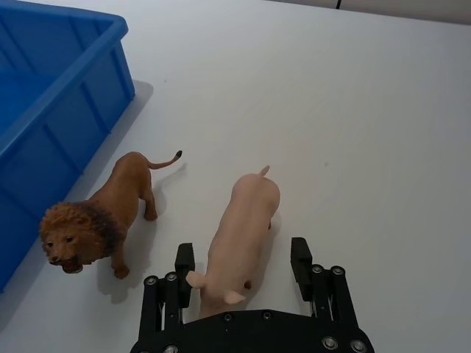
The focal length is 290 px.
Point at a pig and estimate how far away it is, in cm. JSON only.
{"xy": [240, 220], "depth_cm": 16.1}
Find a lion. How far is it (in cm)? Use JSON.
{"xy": [99, 218], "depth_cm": 14.2}
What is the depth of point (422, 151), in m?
0.25
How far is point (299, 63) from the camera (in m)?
0.33
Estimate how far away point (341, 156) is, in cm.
24.8
